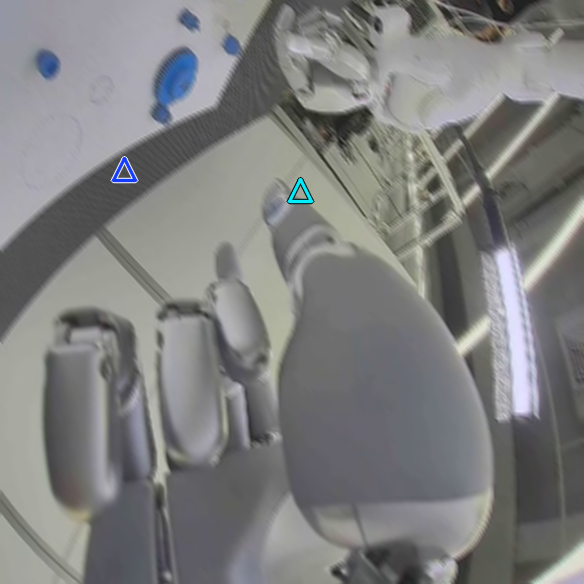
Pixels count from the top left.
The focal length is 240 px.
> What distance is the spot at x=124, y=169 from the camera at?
27.4 centimetres.
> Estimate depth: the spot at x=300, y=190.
133.8 centimetres.
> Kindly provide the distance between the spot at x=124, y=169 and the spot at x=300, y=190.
114.7 centimetres.
